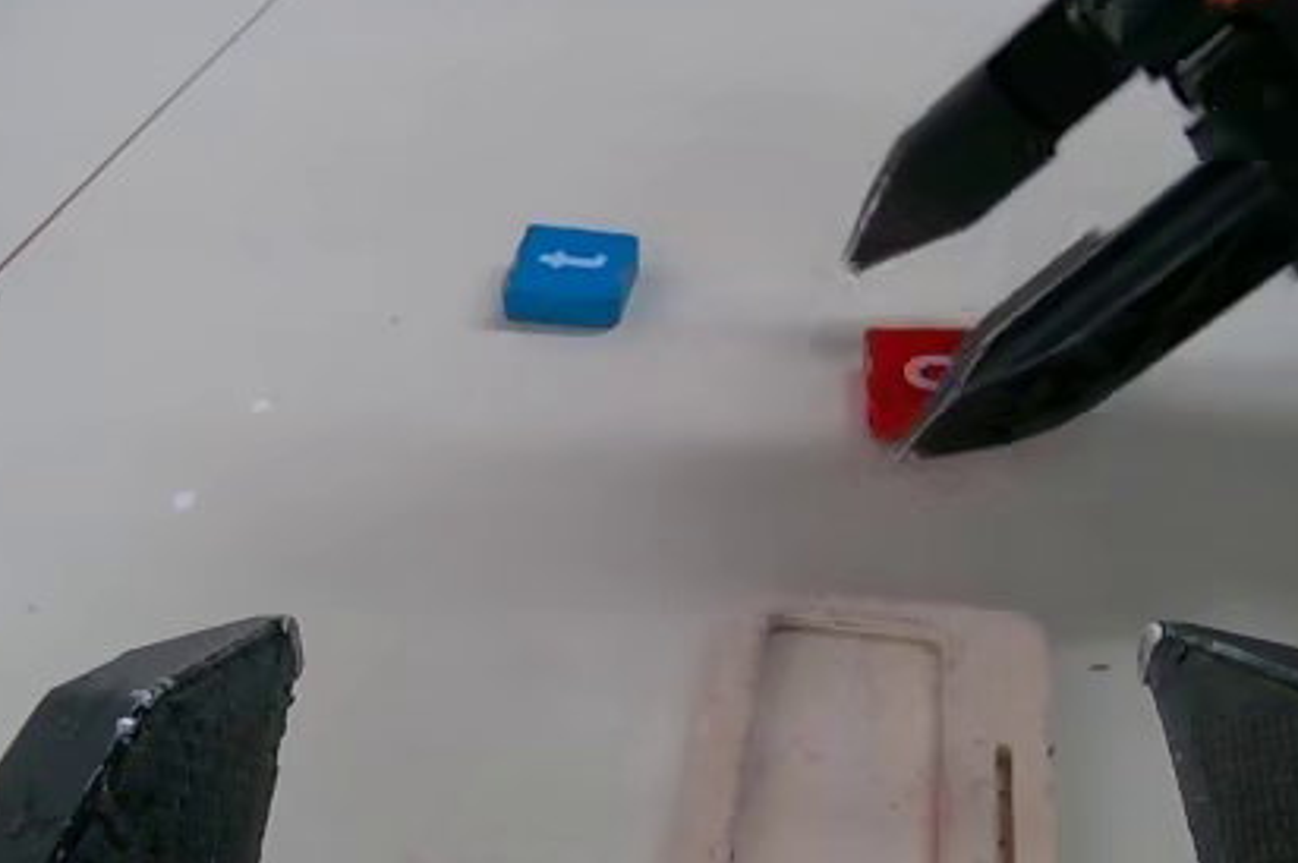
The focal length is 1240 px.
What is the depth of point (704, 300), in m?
0.315
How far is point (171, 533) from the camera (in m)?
0.261
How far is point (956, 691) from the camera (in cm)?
22.1
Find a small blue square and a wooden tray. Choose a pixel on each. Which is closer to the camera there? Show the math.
Small blue square: at (568, 272), depth ~ 30.8 cm
Wooden tray: at (871, 738), depth ~ 21.7 cm
Compare the depths: 21.7 < 30.8
Answer: wooden tray
